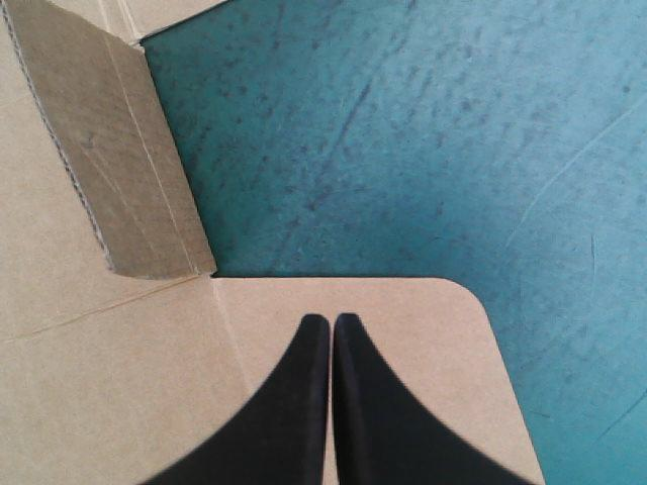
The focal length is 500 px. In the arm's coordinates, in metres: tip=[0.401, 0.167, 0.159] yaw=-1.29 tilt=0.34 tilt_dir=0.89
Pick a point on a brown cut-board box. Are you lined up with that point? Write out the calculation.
Brown cut-board box: at (124, 369)
Where the gripper would land: (364, 285)
Gap right in the picture ≈ -0.103 m
Gap up in the picture ≈ -0.044 m
Picture right, in the arm's axes = (cos(yaw), sin(yaw)) = (cos(-1.29), sin(-1.29)) = (0.277, -0.961)
Picture up, in the arm's axes = (-sin(yaw), cos(yaw)) = (0.961, 0.277)
Move = gap right * picture right + gap up * picture up = -0.103 * (0.277, -0.961) + (-0.044) * (0.961, 0.277) = (-0.071, 0.087) m
Goal = tip + move = (0.401, 0.167) + (-0.071, 0.087) = (0.330, 0.254) m
Distance to move = sqrt((-0.071)^2 + 0.087^2) = 0.112 m
Lined up (within 0.02 m)? 0.112 >= 0.02, so no
